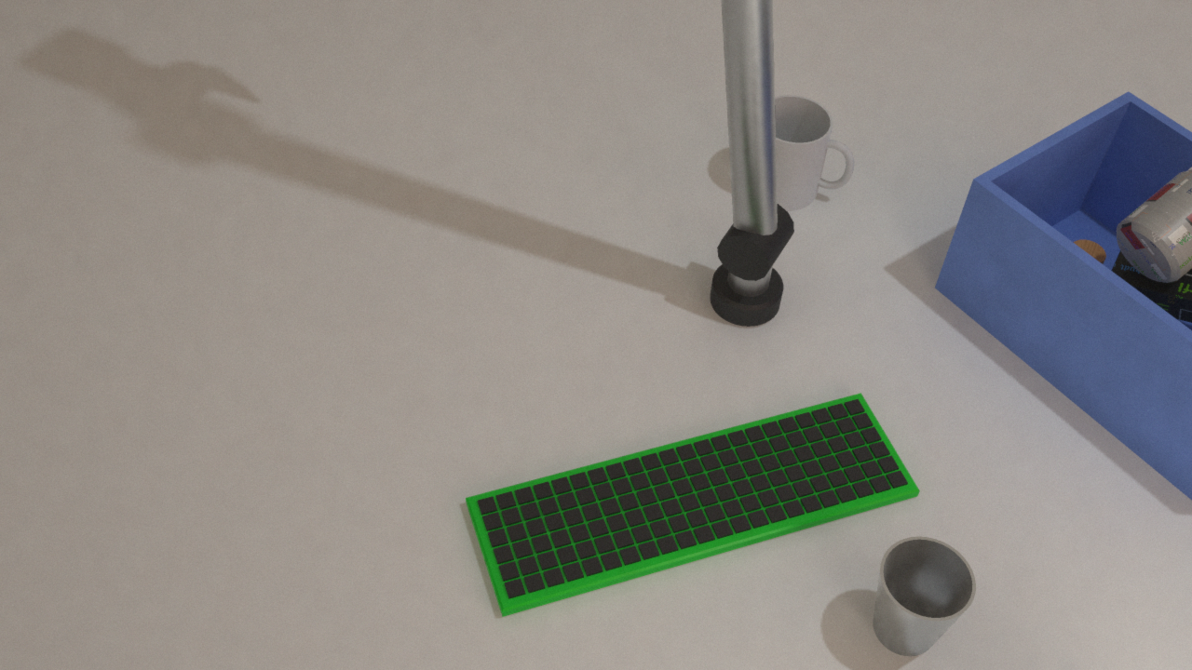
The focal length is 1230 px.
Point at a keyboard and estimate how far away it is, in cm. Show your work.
Location: (684, 502)
Endpoints: (483, 557), (888, 439)
Apparent size = sqrt((888 - 483)^2 + (557 - 439)^2) = 422 px
Actual size ≈ 43.1 cm
Depth = focal length * actual size / apparent size = 1230 * 43.1 / 422 = 125.6 cm
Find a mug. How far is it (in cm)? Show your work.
Location: (804, 156)
Endpoints: (813, 101), (815, 198)
Apparent size = sqrt((815 - 813)^2 + (198 - 101)^2) = 97 px
Actual size ≈ 11.6 cm
Depth = focal length * actual size / apparent size = 1230 * 11.6 / 97 = 147.1 cm
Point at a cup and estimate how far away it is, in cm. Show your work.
Location: (922, 591)
Endpoints: (875, 633), (955, 550)
Apparent size = sqrt((955 - 875)^2 + (633 - 550)^2) = 115 px
Actual size ≈ 10.5 cm
Depth = focal length * actual size / apparent size = 1230 * 10.5 / 115 = 112.3 cm
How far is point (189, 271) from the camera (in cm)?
141.3
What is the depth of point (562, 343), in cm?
136.1
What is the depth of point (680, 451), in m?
1.251
